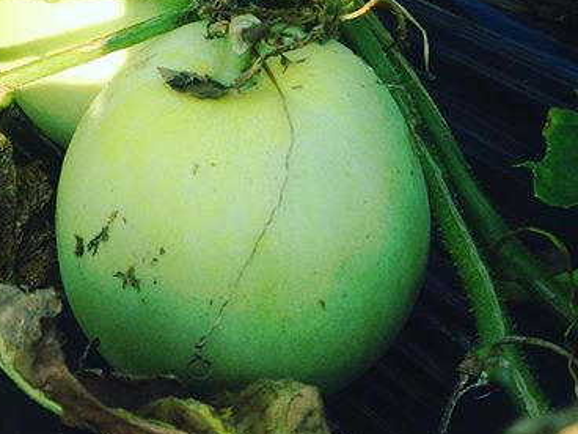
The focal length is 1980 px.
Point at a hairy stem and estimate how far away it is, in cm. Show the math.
Location: (454, 227)
Endpoints: (366, 16), (533, 412)
Span in pixels = √((533 − 366)² + (412 − 16)²) = 430 px
Real span ≈ 16.1 cm
Depth = focal length × real span ÷ span in pixels = 1980 × 16.1 ÷ 430 = 74.1 cm
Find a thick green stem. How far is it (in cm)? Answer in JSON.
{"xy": [446, 153], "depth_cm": 78.0}
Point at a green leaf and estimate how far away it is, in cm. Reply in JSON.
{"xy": [217, 433], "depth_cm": 66.0}
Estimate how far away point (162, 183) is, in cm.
71.7
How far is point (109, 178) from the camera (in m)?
0.732
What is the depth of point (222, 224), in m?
0.709
